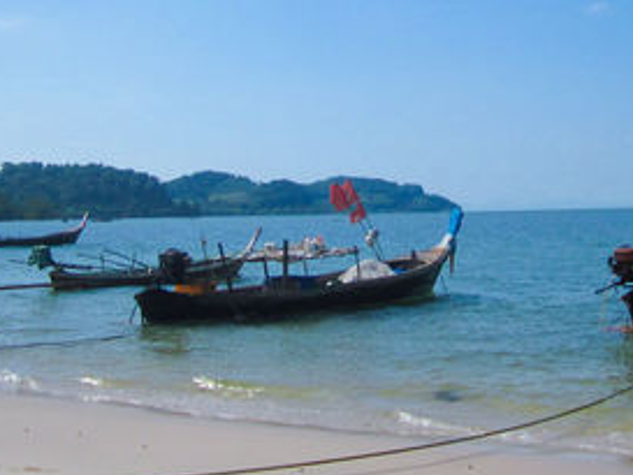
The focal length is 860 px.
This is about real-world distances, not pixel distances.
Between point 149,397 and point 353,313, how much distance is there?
36.9 ft

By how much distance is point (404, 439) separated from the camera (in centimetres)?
910

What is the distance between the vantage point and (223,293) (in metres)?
21.1

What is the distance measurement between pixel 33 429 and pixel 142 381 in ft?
13.8

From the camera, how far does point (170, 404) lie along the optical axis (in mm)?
11489

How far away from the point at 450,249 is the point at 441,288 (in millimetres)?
3481

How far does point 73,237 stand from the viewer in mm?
70732

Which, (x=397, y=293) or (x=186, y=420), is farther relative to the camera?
(x=397, y=293)

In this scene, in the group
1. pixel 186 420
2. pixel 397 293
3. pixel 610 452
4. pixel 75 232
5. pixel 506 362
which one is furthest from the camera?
pixel 75 232

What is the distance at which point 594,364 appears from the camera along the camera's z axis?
1448cm

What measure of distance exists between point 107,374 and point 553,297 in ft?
54.9

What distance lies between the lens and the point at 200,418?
10.4 meters

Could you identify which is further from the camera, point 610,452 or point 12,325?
point 12,325

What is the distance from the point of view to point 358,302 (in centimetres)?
2326

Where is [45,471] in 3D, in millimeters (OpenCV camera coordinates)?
(-2274, 1968, 7426)

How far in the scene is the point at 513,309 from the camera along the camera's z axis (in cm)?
2419

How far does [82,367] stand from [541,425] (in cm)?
856

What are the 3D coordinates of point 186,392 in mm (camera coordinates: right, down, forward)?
(-1846, 2220, 12480)

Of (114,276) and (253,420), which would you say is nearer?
(253,420)

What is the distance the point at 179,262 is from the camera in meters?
21.3

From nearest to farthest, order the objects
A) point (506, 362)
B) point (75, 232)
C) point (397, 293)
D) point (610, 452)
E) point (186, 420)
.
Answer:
point (610, 452) → point (186, 420) → point (506, 362) → point (397, 293) → point (75, 232)

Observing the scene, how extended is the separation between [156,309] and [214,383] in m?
8.03

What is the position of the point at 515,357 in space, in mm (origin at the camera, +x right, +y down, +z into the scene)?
(3620, 2184, 15430)
